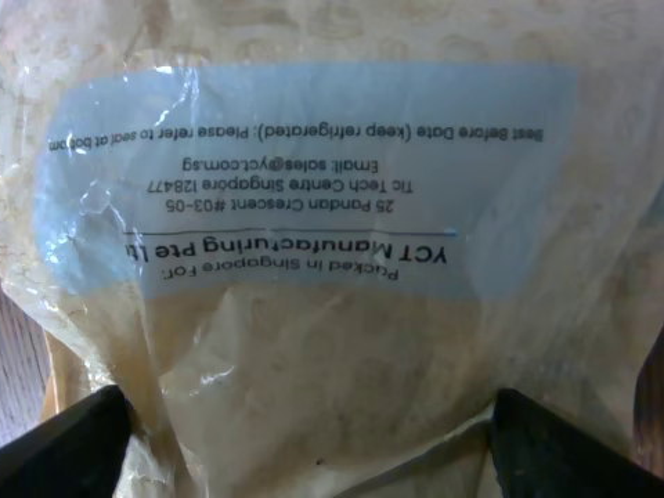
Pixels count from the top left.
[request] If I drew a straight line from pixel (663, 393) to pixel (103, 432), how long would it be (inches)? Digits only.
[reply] 4.5
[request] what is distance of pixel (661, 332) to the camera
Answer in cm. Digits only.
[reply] 9.8
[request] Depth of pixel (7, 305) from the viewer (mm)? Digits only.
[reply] 105
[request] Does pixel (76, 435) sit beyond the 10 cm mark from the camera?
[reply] No
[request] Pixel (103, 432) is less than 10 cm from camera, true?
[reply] Yes
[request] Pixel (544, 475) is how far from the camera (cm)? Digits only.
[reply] 7.6
